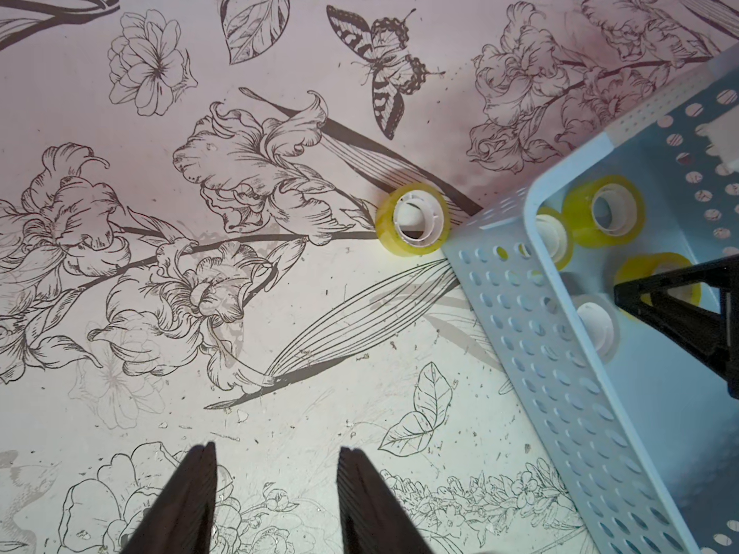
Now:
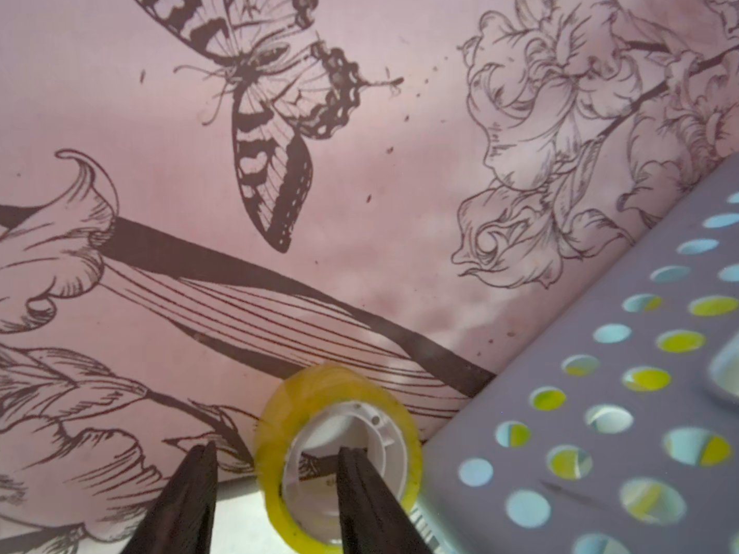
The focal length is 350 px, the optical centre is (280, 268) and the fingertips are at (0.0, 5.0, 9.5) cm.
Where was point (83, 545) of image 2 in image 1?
[308, 244]
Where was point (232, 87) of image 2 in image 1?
[373, 71]
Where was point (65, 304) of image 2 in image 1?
[307, 148]
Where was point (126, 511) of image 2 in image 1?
[324, 234]
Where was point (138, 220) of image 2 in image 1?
[334, 120]
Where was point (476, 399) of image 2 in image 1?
[472, 217]
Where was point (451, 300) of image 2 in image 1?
[465, 172]
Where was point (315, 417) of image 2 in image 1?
[405, 197]
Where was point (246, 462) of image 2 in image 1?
[371, 225]
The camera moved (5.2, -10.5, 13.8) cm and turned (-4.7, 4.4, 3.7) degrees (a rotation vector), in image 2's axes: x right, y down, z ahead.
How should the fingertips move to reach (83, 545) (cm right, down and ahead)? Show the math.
Same point in image 1: (308, 244)
Lens distortion: small
Corrected for the turn = (308, 244) rotated by (4.7, -4.4, -3.7) degrees = (279, 214)
Shift in y = 214 - 545 = -331 px
Pixels from centre = 214 - 268 = -54 px
Depth = (focal length · move down - pixels from centre · move ahead) / shift = (350 · (-10.5) - (-54) · 13.8) / (-331) = (-3675 - (-745.2)) / (-331) = -2929.8 / (-331) = 8.9 cm
Right of the camera ≈ -5.0 cm
Down from the camera ≈ 6.6 cm
From the fingertips = (right, down, depth) - fingertips = (-5.0, 6.6, 8.9) - (0.0, 5.0, 9.5) = (-5.0, 1.6, -0.6) cm
Between the fingers? maybe
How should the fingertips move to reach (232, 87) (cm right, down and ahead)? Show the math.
Same point in image 1: (373, 71)
Lens distortion: small
Corrected for the turn = (373, 71) rotated by (4.7, -4.4, -3.7) degrees = (335, 30)
Shift in x = 335 - 232 = 103 px
Pixels from centre = 335 - 280 = 55 px
Depth = (focal length · move right - pixels from centre · move ahead) / shift = (350 · 5.2 - 55 · 13.8) / 103 = (1820 - 759) / 103 = 1061 / 103 = 10.3 cm
Right of the camera ≈ -1.4 cm
Down from the camera ≈ -5.0 cm
From the fingertips = (right, down, depth) - fingertips = (-1.4, -5.0, 10.3) - (0.0, 5.0, 9.5) = (-1.4, -10.0, 0.8) cm
Between the fingers? no
